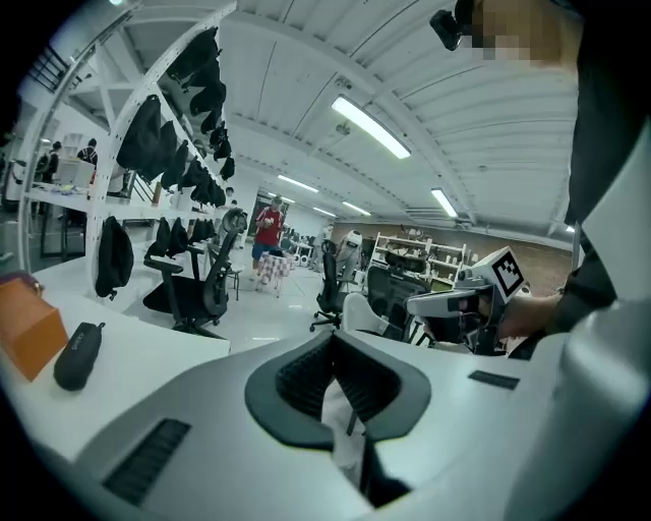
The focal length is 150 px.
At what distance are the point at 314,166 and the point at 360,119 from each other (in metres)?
2.553

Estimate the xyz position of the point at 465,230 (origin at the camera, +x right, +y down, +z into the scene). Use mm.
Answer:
(3707, -709, 3286)

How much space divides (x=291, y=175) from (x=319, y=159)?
182.2 centimetres

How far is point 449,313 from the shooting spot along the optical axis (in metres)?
0.159

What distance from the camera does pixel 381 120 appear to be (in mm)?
1642

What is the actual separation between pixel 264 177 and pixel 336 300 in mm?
4703

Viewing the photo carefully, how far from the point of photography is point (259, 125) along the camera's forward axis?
2272 mm

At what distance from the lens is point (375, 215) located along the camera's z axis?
4.742m

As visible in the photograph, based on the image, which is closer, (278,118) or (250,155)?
(278,118)

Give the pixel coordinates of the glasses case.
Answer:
[77, 355]

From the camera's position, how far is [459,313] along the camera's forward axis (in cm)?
15.6

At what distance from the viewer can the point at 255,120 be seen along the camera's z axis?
7.153 feet

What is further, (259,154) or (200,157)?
(259,154)

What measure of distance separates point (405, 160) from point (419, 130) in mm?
878

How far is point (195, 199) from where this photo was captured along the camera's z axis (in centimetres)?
97.6

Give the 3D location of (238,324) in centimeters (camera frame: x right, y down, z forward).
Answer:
(-96.1, 73.0, 145.3)

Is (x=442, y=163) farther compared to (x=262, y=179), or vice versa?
(x=262, y=179)

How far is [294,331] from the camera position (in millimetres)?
1698
